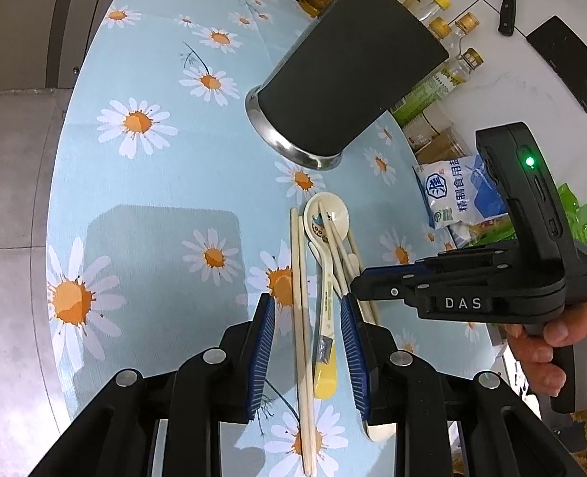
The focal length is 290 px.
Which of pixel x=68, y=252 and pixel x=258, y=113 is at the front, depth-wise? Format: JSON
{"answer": "pixel x=68, y=252"}
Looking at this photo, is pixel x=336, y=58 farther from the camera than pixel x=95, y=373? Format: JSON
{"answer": true}
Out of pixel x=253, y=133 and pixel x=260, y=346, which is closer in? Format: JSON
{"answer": "pixel x=260, y=346"}
